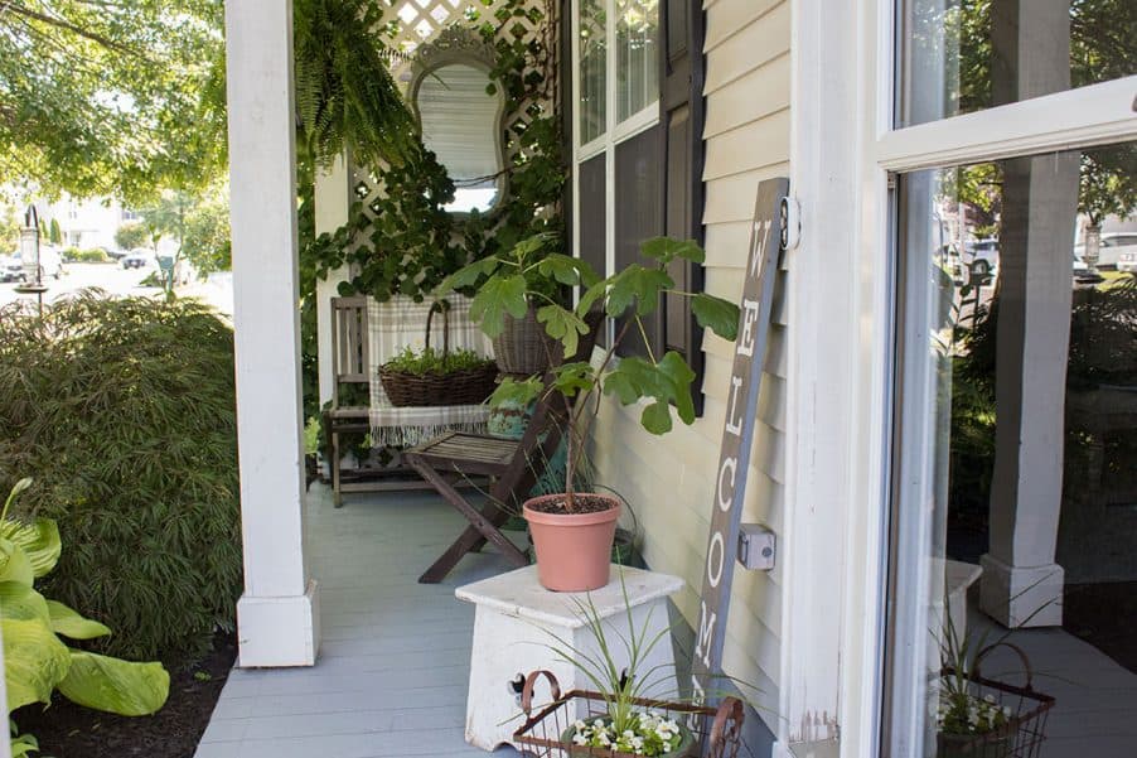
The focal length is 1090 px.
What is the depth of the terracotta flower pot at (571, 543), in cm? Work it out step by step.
Edges: (574, 493), (573, 593)
Actual size ≈ 23.0 cm
Apparent size = sqrt((574 - 573)^2 + (593 - 493)^2) = 100 px
Depth = focal length * actual size / apparent size = 1090 * 23.0 / 100 = 250.7 cm
